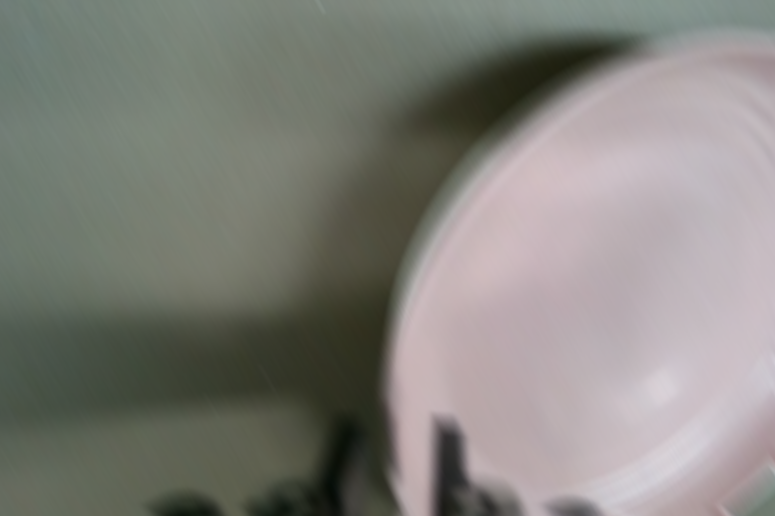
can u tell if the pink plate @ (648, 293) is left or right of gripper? right
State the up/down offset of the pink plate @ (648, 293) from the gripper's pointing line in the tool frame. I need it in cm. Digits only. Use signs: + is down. -4.4
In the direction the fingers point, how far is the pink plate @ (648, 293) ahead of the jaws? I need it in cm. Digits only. 4.7
